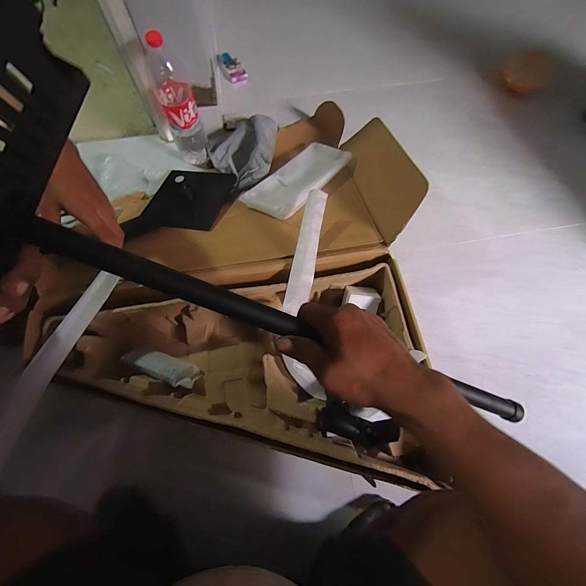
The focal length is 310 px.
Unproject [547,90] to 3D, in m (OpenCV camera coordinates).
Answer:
(0.841, -0.671, 1.028)

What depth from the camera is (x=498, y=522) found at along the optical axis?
22.0 centimetres

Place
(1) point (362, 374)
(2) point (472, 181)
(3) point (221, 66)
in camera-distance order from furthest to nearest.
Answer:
(3) point (221, 66) → (2) point (472, 181) → (1) point (362, 374)

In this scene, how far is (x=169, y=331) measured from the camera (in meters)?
0.705

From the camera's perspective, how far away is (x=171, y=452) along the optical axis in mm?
621

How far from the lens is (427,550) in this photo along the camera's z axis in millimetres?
337

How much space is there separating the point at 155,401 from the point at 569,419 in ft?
2.878

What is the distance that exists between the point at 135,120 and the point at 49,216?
778 mm

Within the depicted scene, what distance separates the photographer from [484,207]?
0.837 meters

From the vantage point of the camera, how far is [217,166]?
82.3cm

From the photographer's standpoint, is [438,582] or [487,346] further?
[487,346]

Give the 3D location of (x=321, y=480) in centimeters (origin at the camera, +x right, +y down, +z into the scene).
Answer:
(5.9, 39.2, 64.9)

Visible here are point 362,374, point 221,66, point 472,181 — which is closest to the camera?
point 362,374

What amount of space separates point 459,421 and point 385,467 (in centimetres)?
35.2

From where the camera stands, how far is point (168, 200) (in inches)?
31.19

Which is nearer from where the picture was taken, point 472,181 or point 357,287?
point 357,287

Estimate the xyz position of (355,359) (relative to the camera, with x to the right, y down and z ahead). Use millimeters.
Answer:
(55, 59, 273)

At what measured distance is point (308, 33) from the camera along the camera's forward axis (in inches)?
54.32

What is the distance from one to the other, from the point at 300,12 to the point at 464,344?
60.81 inches

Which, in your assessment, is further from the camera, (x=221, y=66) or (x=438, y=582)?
(x=221, y=66)

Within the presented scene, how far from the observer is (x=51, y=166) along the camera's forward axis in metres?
0.267

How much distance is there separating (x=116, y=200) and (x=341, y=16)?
4.360 feet

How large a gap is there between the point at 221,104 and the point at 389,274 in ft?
2.486
